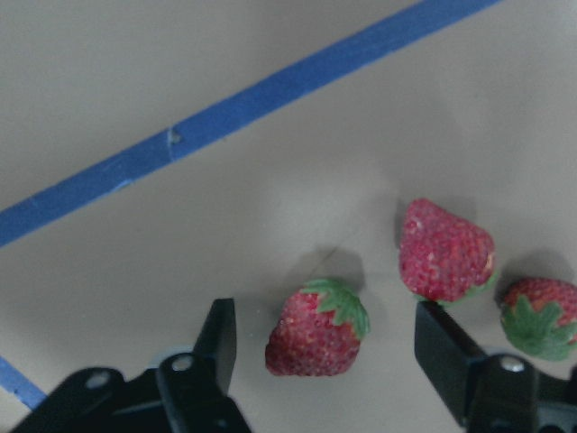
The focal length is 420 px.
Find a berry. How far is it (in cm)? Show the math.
Location: (315, 338)
Opposite edges: (300, 375), (342, 281)
Size in the image = √((342 − 300)² + (375 − 281)²) = 103 px
Physical size ≈ 3.5 cm
Distance from the camera = focal length × physical size / size in the image = 420 × 3.5 / 103 = 14.3 cm
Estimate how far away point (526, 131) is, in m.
0.14
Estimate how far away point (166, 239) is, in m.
0.14
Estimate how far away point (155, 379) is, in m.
0.10
